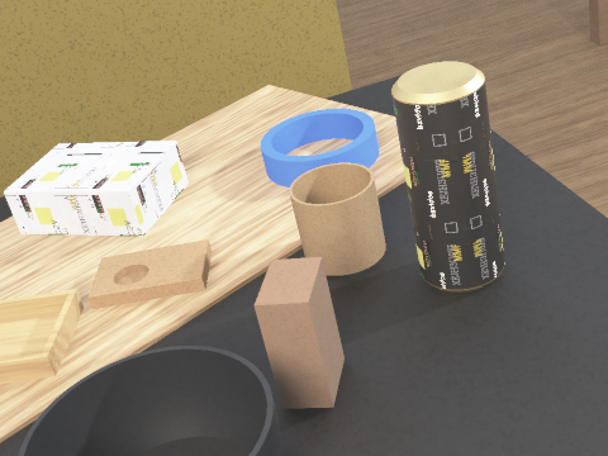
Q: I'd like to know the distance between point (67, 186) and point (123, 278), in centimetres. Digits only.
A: 10.6
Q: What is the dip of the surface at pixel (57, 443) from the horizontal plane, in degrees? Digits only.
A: 85
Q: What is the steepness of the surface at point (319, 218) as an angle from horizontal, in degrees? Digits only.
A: 90
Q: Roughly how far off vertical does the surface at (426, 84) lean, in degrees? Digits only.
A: 90
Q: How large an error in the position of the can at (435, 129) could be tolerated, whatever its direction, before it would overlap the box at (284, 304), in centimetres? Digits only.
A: 7.9
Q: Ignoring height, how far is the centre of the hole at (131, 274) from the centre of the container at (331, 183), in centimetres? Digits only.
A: 14.9
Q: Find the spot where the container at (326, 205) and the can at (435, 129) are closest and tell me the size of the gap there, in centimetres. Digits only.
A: 3.3
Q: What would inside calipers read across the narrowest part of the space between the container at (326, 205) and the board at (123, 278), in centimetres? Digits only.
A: 6.8
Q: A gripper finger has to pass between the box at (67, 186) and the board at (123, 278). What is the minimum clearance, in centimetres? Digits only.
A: 3.8
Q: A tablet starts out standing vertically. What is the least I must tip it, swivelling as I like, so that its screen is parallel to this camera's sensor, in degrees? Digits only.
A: 30
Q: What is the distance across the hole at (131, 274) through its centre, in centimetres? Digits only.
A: 2.5
